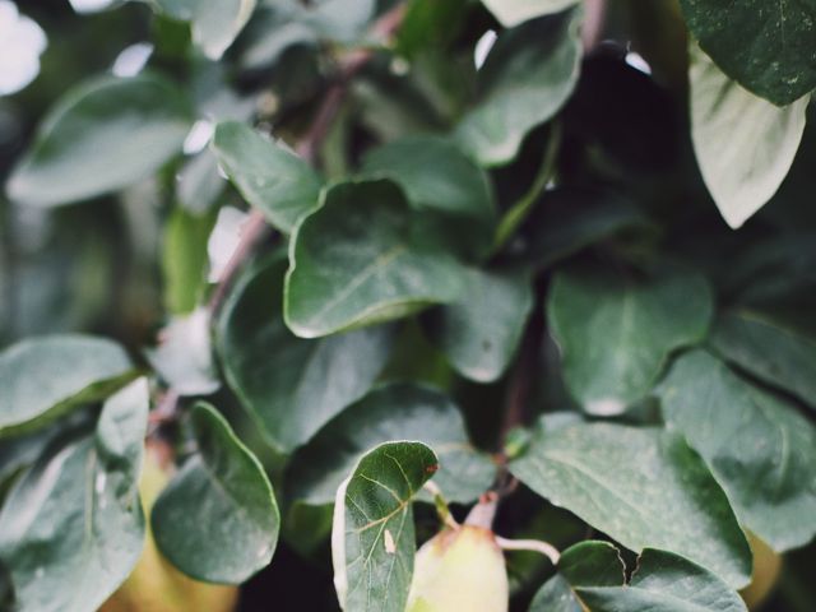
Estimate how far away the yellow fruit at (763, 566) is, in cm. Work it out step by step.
Opposite edges: (758, 537), (750, 610)
Actual size ≈ 3.6 cm
Size in the image = √((758 − 750)² + (610 − 537)²) = 73 px
Focal length ≈ 920 px
Depth = focal length × actual size / size in the image = 920 × 3.6 / 73 = 45.4 cm
